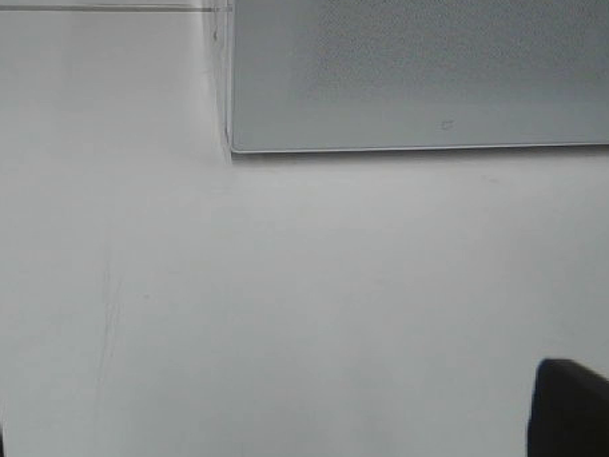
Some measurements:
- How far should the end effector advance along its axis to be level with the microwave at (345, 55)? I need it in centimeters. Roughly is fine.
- Still 41 cm.
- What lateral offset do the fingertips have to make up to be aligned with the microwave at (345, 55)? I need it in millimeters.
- Roughly 60 mm right.
